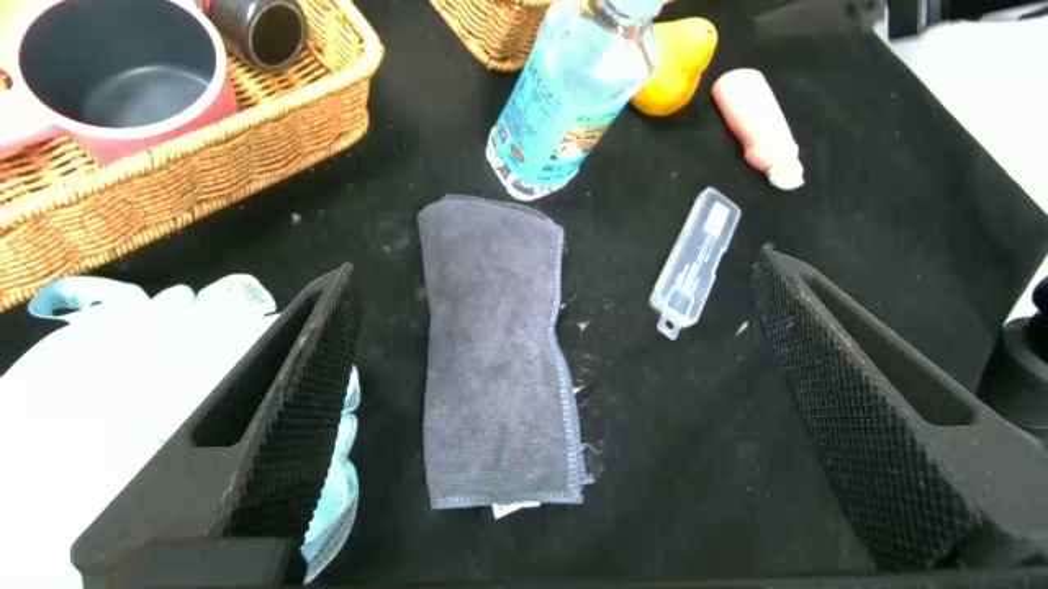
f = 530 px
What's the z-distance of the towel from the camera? 30 centimetres.
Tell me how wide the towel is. 8 centimetres.
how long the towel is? 17 centimetres.
